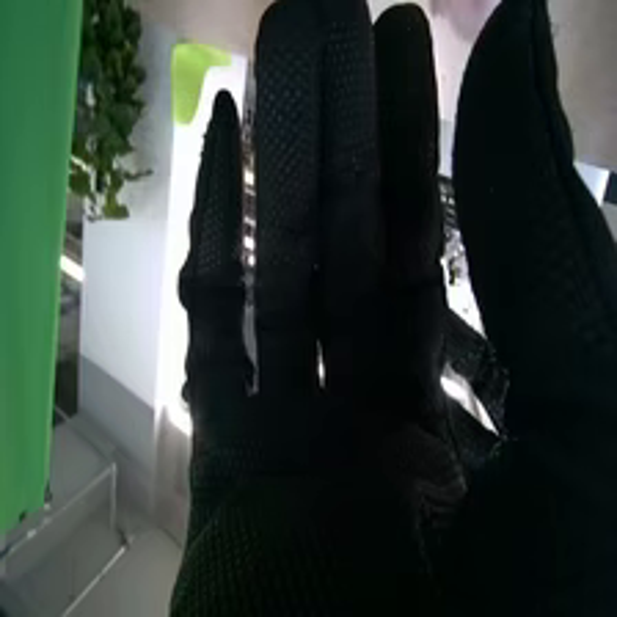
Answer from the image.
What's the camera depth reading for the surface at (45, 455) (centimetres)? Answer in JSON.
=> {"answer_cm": 102.8}
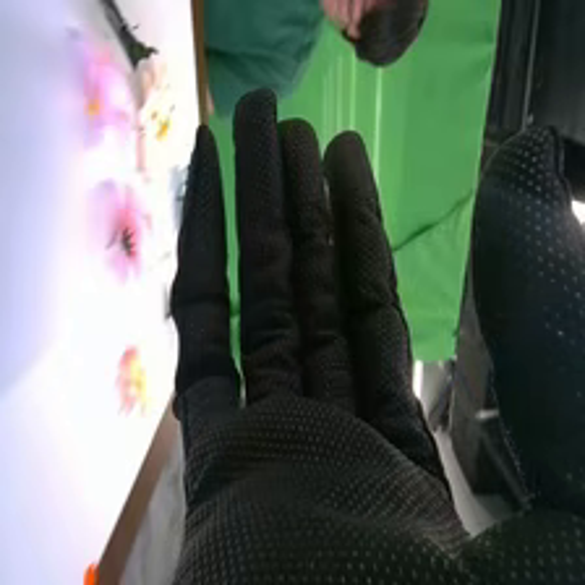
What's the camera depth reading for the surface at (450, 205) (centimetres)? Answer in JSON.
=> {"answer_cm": 139.3}
